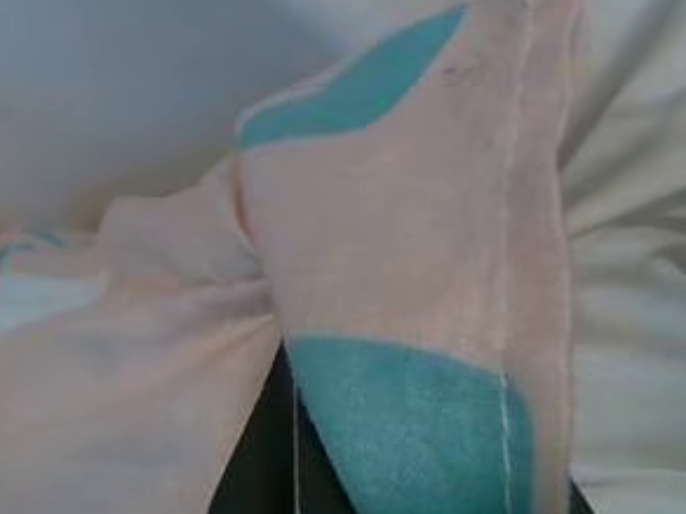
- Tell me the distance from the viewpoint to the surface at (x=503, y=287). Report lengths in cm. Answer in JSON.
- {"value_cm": 7.5}
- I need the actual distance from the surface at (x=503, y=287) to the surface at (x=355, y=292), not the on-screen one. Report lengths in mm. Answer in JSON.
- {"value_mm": 13}
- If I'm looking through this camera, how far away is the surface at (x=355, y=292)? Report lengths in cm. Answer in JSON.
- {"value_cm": 8.0}
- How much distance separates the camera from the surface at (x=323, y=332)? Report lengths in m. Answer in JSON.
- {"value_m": 0.079}
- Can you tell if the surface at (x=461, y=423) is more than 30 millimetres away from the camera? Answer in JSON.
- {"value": true}
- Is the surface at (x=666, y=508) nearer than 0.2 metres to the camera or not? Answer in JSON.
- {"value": true}
